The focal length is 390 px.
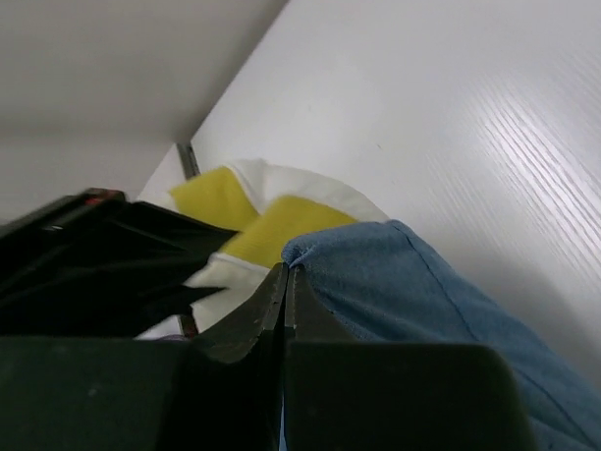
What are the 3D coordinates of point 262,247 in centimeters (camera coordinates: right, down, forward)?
(-1.8, 1.0, 18.1)

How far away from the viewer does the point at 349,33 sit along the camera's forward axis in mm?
461

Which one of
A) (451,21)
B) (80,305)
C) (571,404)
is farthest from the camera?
(451,21)

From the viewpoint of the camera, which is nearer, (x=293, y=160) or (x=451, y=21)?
(x=451, y=21)

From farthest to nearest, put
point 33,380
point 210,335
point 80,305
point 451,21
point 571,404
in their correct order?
1. point 451,21
2. point 571,404
3. point 80,305
4. point 210,335
5. point 33,380

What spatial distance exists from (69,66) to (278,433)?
0.630 meters

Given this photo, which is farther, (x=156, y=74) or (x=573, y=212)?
(x=156, y=74)

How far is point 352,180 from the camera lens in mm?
436

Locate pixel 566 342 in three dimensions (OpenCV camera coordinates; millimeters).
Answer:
(195, 86, 278)

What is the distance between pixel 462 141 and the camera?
1.148 feet

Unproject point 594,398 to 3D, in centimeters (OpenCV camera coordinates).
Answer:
(18.5, 10.9, 24.0)

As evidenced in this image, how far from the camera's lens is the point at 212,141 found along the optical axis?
65.4cm

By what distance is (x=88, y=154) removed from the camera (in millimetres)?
693

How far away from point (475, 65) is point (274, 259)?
290mm

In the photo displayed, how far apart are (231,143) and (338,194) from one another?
0.450 meters

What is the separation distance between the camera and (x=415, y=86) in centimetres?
38.9

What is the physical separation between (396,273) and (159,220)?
0.420ft

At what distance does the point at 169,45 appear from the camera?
0.569 metres

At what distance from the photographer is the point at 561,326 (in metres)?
0.282

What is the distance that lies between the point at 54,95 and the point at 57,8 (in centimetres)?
14.0

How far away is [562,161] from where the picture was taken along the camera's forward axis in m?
0.292

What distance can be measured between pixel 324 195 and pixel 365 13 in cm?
34.7

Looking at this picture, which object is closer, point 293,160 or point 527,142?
point 527,142
